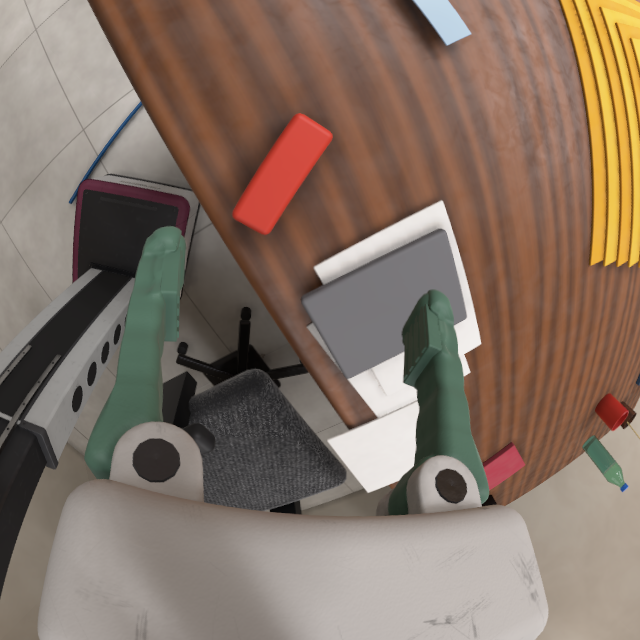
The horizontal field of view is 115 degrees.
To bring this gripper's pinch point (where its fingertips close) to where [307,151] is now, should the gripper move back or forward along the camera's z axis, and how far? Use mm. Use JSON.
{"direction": "forward", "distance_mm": 171}

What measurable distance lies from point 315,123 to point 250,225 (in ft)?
0.438

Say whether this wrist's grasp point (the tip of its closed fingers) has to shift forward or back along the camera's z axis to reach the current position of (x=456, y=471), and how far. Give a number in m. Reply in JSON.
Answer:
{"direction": "back", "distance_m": 0.068}

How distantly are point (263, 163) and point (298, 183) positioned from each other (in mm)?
44

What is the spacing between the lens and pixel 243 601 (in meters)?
0.028

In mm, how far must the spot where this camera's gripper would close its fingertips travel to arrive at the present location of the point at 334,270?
287

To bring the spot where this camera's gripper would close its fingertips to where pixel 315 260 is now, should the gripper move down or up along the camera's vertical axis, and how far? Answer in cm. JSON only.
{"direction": "up", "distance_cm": 6.3}

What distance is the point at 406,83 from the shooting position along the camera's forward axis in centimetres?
31.3

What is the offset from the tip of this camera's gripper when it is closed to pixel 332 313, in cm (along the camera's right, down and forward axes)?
(2.4, 0.6, 29.3)

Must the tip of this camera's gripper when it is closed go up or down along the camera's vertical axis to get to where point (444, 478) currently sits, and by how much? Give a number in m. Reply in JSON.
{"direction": "down", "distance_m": 0.052}

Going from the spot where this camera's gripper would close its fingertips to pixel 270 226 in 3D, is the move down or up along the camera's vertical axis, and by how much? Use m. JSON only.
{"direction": "up", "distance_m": 0.089}

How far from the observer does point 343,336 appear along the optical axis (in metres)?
0.448

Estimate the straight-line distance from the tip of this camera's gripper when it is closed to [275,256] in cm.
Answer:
28.3

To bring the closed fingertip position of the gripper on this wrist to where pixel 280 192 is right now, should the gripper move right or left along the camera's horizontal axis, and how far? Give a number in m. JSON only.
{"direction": "left", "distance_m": 0.036}

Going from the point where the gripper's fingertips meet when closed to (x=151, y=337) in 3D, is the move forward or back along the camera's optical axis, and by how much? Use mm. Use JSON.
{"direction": "back", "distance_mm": 59}

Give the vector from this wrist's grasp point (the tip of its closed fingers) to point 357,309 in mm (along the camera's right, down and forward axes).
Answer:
(58, 1, 296)

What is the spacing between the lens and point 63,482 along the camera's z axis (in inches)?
51.12

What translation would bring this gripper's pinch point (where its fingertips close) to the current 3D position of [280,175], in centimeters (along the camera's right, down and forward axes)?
(-3.5, -13.9, 17.9)

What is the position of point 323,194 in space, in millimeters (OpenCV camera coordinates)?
(4, -156, 374)
